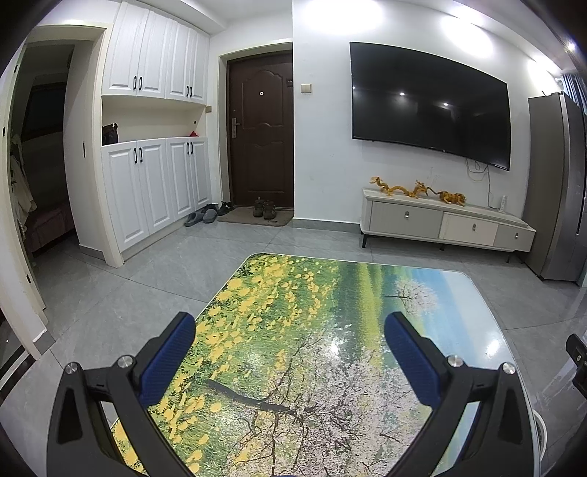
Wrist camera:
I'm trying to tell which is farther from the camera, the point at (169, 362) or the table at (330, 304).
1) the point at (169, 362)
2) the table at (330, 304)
2
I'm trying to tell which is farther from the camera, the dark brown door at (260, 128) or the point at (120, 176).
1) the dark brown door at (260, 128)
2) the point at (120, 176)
1
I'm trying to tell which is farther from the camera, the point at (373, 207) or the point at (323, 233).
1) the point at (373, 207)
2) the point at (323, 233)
2
